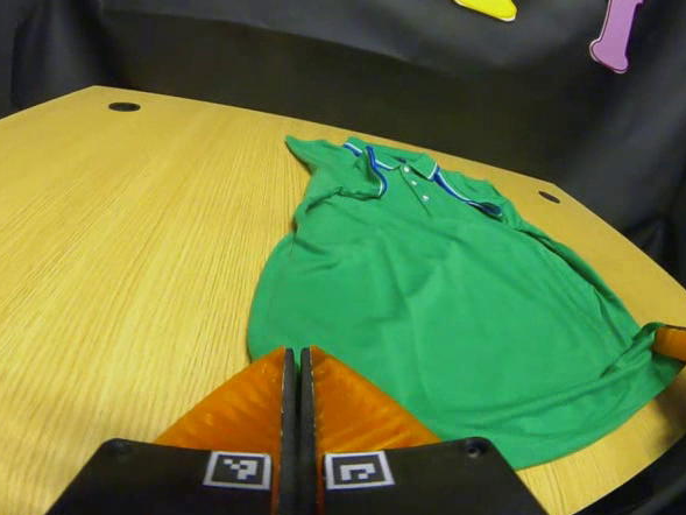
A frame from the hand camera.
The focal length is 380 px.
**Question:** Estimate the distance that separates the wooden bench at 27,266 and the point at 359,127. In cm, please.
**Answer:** Close to 62.9 centimetres.

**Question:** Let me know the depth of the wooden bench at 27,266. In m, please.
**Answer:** I'd say 0.178 metres.

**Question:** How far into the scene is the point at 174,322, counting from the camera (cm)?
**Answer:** The depth is 19.5 centimetres.

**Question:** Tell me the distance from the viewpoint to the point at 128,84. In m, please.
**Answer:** The camera is 0.568 metres from the point at 128,84.

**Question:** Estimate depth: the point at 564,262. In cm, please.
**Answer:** I'd say 38.7 centimetres.

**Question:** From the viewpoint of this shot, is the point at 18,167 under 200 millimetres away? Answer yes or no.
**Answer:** no

